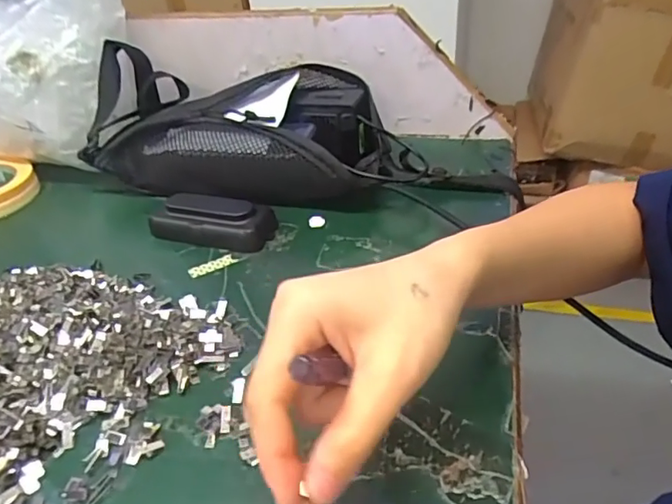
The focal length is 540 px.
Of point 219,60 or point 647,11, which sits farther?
point 647,11

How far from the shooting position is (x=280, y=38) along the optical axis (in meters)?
0.565

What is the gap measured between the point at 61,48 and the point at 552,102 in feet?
4.100

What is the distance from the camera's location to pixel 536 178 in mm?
1484

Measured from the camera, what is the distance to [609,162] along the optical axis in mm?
1303

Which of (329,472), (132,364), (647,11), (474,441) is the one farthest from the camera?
(647,11)

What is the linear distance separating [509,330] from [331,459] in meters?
0.192

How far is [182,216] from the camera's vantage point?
1.522ft

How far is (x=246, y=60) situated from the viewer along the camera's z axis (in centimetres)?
58.5

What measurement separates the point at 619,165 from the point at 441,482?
4.108ft

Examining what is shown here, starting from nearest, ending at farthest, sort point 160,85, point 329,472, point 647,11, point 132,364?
point 329,472, point 132,364, point 160,85, point 647,11

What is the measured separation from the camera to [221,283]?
16.58 inches

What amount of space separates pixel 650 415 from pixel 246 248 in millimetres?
1158

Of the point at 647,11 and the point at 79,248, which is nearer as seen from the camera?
the point at 79,248

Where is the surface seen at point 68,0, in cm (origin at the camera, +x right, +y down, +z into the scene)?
(-24.9, -23.6, 51.8)

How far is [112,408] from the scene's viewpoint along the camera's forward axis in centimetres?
32.4

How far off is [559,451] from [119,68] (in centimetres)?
118.8

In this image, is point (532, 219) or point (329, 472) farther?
point (532, 219)

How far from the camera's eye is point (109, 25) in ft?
1.797

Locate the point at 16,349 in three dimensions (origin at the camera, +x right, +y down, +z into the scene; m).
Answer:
(-0.198, 0.060, 0.346)

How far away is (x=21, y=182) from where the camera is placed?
1.804 feet

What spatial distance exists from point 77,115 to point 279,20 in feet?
0.726

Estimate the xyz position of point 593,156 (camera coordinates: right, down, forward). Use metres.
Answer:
(0.629, -0.234, 1.292)
